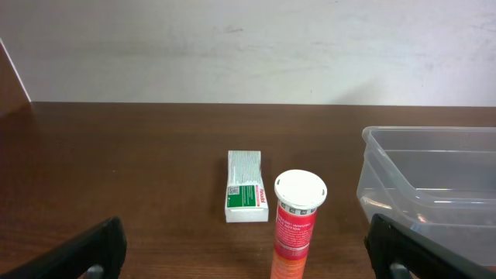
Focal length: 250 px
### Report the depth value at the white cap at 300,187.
I'd say 6.4 in.

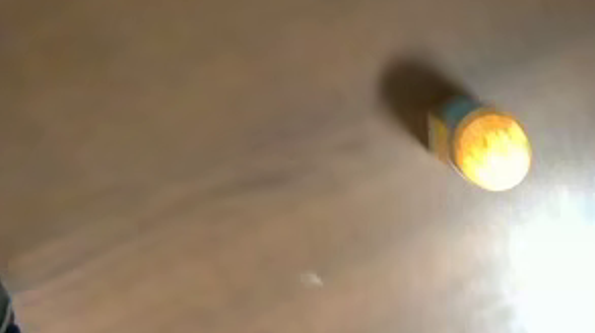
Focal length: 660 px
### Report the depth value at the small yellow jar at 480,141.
I'd say 13.1 in.

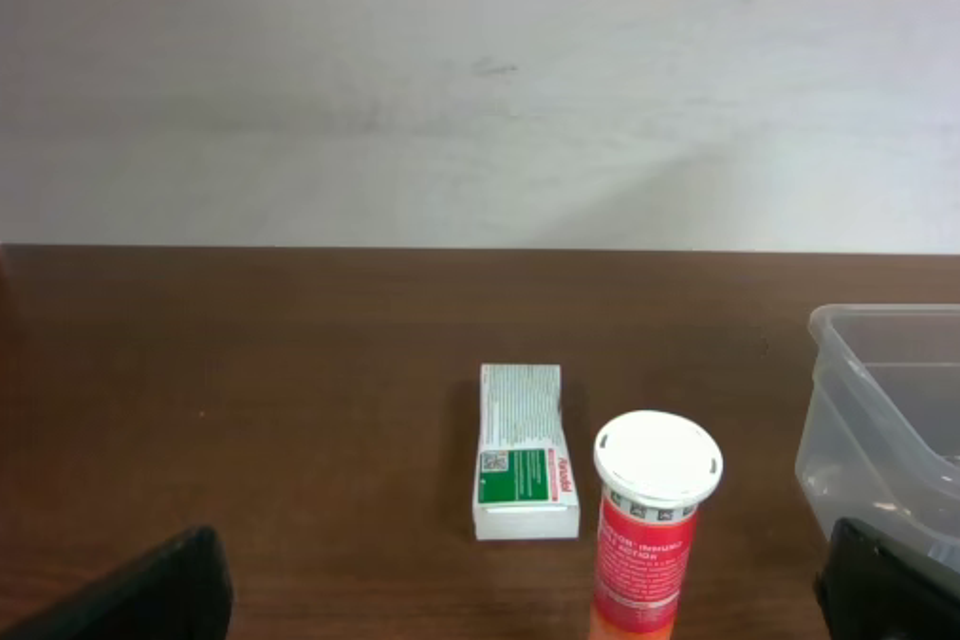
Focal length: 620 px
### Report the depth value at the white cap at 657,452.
I'd say 6.4 in.

